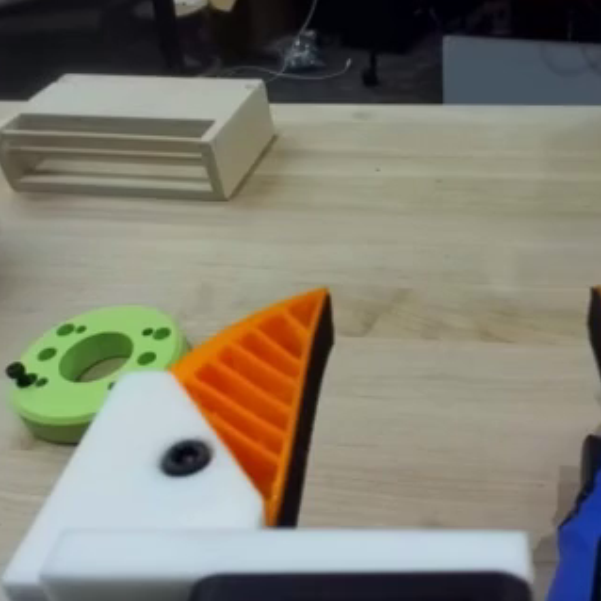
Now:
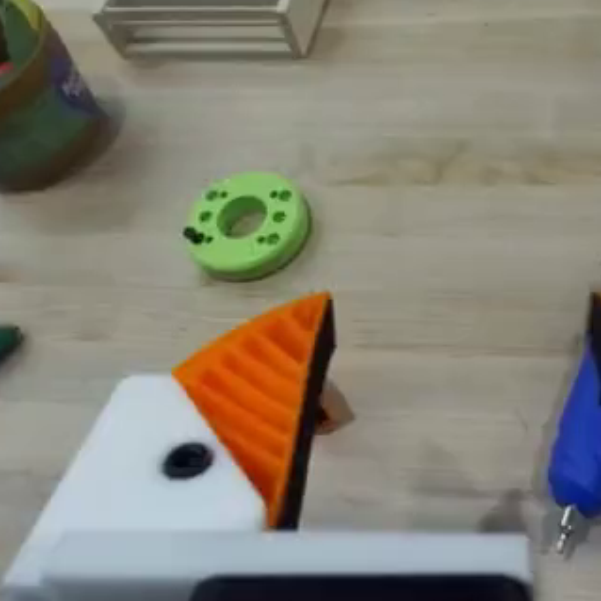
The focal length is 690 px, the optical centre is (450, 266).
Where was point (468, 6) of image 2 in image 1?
[419, 164]
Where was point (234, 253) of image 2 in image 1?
[73, 402]
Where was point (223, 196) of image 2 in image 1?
[79, 332]
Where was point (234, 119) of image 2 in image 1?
[126, 255]
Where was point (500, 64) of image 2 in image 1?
[451, 217]
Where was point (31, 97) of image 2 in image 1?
out of view
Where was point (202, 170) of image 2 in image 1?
[66, 307]
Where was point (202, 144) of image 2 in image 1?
[77, 278]
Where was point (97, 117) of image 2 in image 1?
out of view
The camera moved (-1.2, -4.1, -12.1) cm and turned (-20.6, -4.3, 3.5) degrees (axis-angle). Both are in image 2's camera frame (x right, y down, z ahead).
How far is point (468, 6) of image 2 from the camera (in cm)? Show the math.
Same point in image 1: (419, 164)
Lens distortion: small
Without the rotation = (419, 164) rotated by (20.6, 4.3, -3.5) degrees = (455, -115)
Shift in y = -115 − 6 = -121 px
Pixels from centre = -115 − 266 = -381 px
Depth = (focal length × move down − pixels from centre × move ahead) ÷ shift = (690 × (-4.1) − (-381) × (-12.1)) ÷ (-121) = (-2829 − 4610.1) ÷ (-121) = -7439.1 ÷ (-121) = 61.5 cm
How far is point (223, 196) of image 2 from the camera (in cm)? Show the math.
Same point in image 1: (79, 332)
Lens distortion: small
Without the rotation = (79, 332) rotated by (20.6, 4.3, -3.5) degrees = (132, 103)
Shift in y = 103 − 196 = -93 px
Pixels from centre = 103 − 266 = -163 px
Depth = (focal length × move down − pixels from centre × move ahead) ÷ shift = (690 × (-4.1) − (-163) × (-12.1)) ÷ (-93) = (-2829 − 1972.3) ÷ (-93) = -4801.3 ÷ (-93) = 51.6 cm
